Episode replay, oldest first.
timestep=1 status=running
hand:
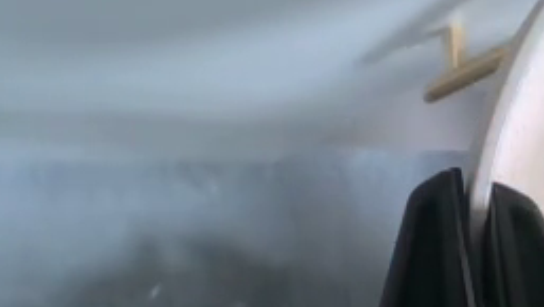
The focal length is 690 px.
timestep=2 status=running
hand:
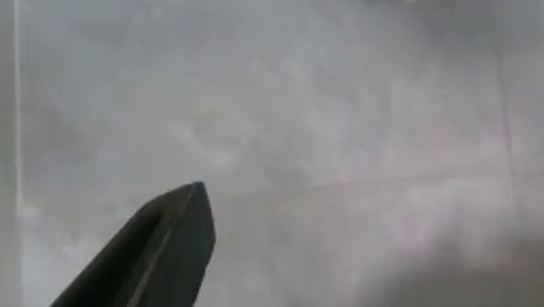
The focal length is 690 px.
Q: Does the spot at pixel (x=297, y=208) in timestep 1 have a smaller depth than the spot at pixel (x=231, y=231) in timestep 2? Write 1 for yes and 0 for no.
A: 0
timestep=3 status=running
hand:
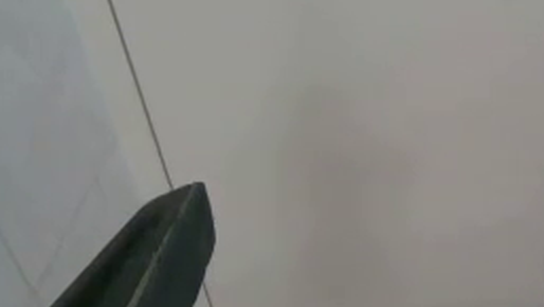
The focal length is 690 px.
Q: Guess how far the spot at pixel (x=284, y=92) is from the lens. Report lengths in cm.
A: 65.6
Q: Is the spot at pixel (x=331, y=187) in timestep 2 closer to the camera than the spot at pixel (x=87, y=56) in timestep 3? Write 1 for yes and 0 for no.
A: 0
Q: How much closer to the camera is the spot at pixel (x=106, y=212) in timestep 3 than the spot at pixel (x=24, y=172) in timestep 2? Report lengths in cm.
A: 16.5
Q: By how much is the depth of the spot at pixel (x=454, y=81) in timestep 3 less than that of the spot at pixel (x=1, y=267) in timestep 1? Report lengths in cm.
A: 20.5
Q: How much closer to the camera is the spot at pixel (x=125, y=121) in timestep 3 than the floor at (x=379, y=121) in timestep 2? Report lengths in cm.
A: 13.6
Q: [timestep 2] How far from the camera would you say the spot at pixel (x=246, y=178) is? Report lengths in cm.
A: 82.7
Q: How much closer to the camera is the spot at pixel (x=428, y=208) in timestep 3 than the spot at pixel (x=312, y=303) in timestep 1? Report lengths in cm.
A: 20.1
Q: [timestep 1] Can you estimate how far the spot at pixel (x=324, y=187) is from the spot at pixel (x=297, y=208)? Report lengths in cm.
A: 4.9
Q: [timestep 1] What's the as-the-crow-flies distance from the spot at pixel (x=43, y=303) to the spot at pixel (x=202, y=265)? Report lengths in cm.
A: 18.0
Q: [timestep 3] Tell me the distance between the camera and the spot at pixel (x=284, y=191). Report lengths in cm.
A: 72.2
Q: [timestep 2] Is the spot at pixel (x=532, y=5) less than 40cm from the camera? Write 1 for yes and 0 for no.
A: 0
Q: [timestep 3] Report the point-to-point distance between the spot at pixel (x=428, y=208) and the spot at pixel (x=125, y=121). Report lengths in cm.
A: 30.9
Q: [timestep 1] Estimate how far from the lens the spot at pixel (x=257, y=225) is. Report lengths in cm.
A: 91.7
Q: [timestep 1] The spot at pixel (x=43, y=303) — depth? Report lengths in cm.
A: 83.9
